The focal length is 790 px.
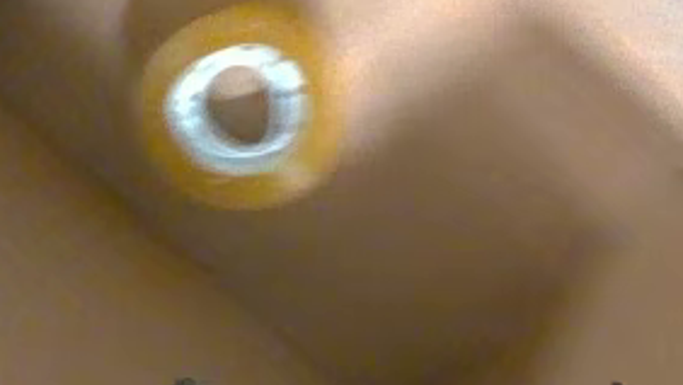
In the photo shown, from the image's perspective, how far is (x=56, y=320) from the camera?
18.2 cm

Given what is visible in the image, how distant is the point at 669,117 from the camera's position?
0.736 ft

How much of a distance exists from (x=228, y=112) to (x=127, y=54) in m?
0.03

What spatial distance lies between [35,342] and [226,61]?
8.8 cm

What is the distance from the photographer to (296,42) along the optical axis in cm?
21.5

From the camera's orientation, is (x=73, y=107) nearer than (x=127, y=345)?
No

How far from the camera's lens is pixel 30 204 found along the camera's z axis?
0.20 meters

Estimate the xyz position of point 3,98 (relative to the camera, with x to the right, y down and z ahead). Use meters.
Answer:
(-0.095, -0.027, 0.229)

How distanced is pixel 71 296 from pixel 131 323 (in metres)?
0.02

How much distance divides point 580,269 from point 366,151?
0.253 feet

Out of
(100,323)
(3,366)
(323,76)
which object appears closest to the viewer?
(3,366)

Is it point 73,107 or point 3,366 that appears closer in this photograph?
point 3,366

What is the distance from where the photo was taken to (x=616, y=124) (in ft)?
0.74

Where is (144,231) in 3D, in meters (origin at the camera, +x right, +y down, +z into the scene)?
(-0.057, 0.011, 0.237)

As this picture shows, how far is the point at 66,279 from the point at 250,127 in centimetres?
6.5

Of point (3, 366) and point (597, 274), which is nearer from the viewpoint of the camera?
point (3, 366)

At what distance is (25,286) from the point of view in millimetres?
182

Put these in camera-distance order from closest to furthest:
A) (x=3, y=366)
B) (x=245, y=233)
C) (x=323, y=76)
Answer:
(x=3, y=366)
(x=323, y=76)
(x=245, y=233)

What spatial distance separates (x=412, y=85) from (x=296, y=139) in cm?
3.7

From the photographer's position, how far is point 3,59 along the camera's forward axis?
0.742ft

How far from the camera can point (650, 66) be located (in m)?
0.22

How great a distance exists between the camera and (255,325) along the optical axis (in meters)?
0.24

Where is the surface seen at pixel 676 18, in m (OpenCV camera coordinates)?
(0.096, -0.050, 0.214)
